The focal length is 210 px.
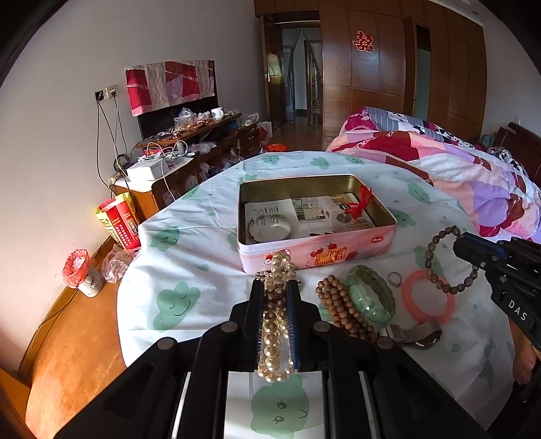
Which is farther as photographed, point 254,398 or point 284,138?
point 284,138

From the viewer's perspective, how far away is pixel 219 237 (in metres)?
0.293

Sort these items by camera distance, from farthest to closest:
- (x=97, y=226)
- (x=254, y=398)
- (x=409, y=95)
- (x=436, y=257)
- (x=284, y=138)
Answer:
(x=284, y=138) → (x=409, y=95) → (x=97, y=226) → (x=436, y=257) → (x=254, y=398)

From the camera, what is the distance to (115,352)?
2.171ft

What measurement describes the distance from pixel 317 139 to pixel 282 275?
3225mm

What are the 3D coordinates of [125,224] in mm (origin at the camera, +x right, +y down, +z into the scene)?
(-900, -53, 1048)

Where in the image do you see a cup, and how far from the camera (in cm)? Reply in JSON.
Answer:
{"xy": [217, 113], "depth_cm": 137.7}

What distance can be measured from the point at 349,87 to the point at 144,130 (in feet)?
8.753

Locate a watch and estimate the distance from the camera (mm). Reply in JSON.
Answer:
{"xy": [411, 334], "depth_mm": 152}

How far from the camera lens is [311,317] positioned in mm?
83

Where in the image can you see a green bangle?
(372, 299)

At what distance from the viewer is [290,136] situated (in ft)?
9.787

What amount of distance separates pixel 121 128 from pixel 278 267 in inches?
59.63

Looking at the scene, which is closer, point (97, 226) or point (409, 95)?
point (97, 226)

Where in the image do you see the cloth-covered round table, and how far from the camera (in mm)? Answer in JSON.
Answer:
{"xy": [189, 243], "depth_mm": 276}

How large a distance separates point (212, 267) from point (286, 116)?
418.6cm

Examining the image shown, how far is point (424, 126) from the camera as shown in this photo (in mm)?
1204

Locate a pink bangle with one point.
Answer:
[428,297]

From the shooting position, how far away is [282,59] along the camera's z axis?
9.341 feet

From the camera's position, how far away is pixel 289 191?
352 mm

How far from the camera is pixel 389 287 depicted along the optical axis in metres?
0.214

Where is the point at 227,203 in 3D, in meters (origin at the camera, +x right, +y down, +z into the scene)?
(-0.081, -0.052, 0.362)

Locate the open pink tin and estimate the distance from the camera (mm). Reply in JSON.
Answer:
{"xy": [318, 252], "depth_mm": 233}
